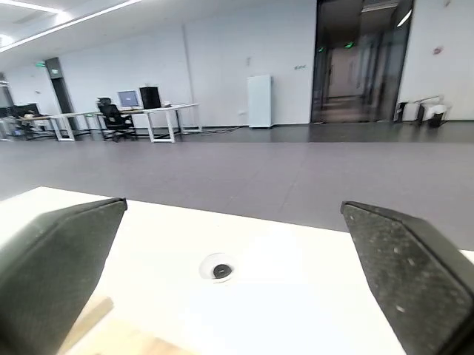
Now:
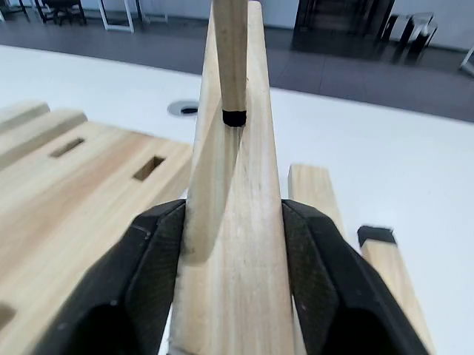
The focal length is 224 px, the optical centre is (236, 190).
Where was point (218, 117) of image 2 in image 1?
out of view
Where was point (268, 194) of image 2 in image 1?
out of view
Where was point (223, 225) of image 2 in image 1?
out of view
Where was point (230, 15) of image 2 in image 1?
moved
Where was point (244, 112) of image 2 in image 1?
out of view
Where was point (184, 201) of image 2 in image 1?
out of view
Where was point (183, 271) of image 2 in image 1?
out of view
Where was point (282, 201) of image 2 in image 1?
out of view
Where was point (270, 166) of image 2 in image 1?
out of view
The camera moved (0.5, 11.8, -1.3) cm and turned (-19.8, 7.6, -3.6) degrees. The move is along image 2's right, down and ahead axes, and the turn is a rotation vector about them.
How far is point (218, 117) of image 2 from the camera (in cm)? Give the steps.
Same point in image 1: out of view, so can't triangulate
Depth by eye ≈ 12.3 cm
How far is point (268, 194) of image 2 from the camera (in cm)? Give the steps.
Same point in image 1: out of view, so can't triangulate
Depth by eye ≈ 10.0 cm
